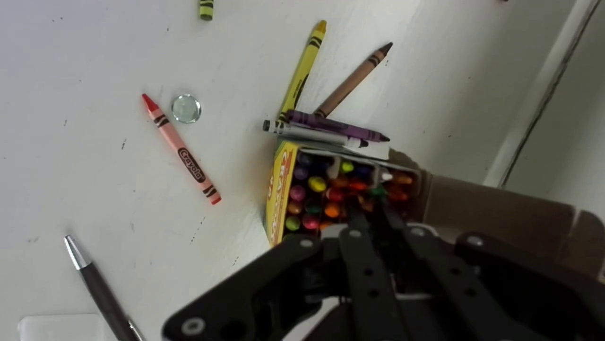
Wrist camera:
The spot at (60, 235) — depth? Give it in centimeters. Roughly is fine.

24cm.

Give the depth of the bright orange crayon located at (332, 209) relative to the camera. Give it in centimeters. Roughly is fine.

18cm.

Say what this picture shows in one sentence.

A black robotic gripper is positioned over an open box of crayons on a whitish surface, with loose crayons and a pen scattered nearby.

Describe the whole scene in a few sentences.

An open yellow box packed with colorful crayons sits on a pale, scuffed surface, with black gripper fingers reaching over it. Several loose crayons lie around the box, along with a small clear round object. A dark pen with a silver tip lies at the lower left.

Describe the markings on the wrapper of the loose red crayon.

Black bands and a dark oval logo

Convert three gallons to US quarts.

12 quarts

